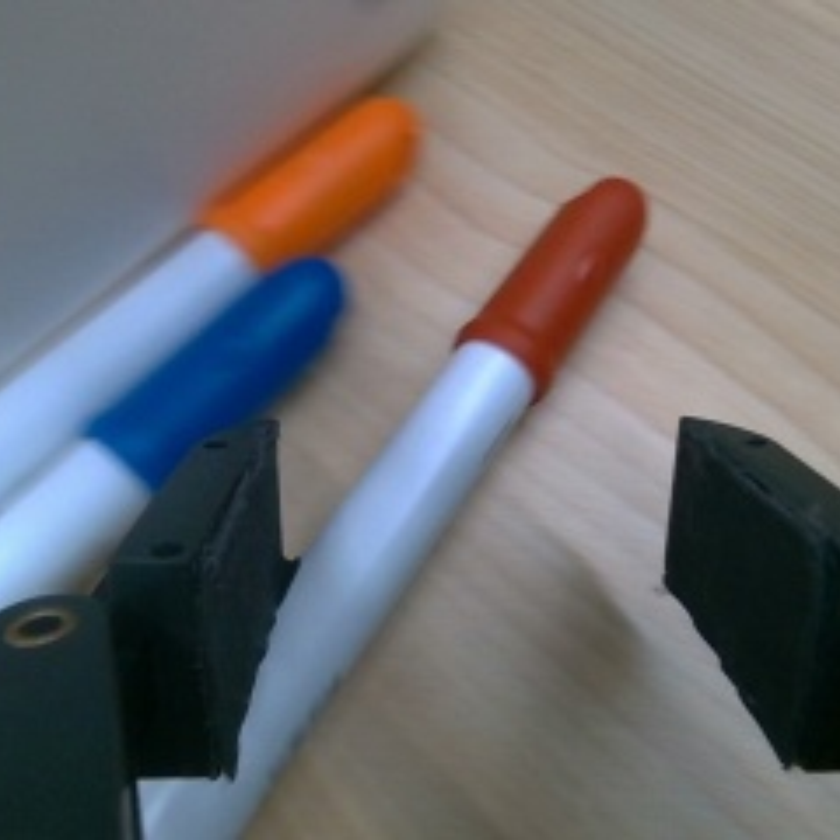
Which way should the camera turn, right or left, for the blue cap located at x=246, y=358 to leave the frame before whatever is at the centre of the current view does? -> Right
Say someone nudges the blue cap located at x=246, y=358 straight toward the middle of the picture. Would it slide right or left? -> Right
